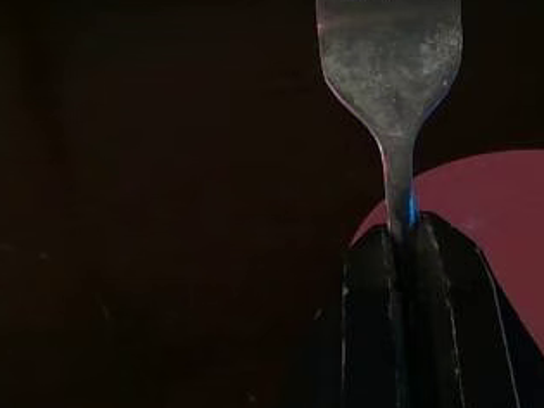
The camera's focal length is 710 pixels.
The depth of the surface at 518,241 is 29.2 centimeters.
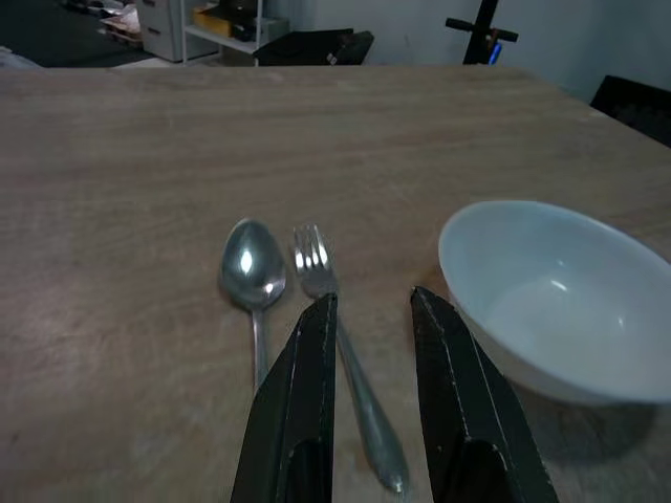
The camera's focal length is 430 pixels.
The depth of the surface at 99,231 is 27.6 centimeters.
